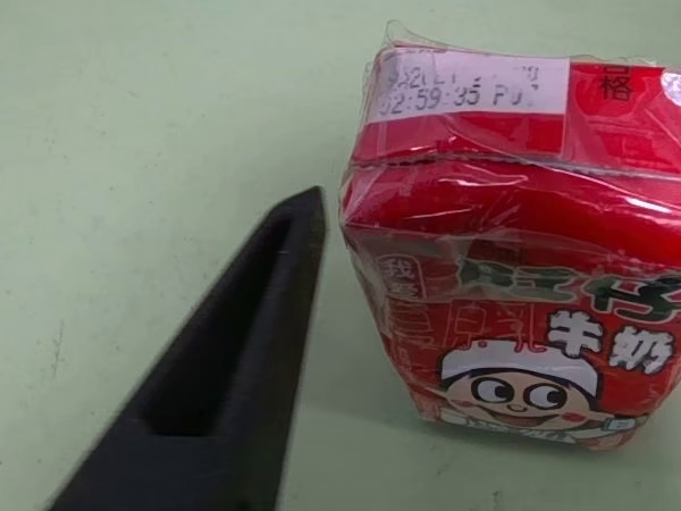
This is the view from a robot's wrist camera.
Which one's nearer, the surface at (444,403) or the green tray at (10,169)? The surface at (444,403).
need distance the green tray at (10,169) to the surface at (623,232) 0.185 m.
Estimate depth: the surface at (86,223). 0.206 m.
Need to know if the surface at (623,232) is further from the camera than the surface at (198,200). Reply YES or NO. NO.
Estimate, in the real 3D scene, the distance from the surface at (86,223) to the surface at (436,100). 0.141 m.
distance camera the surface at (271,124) 0.206 m.
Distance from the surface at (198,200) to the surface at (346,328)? 0.055 m.
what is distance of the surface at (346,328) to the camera 0.179 m.
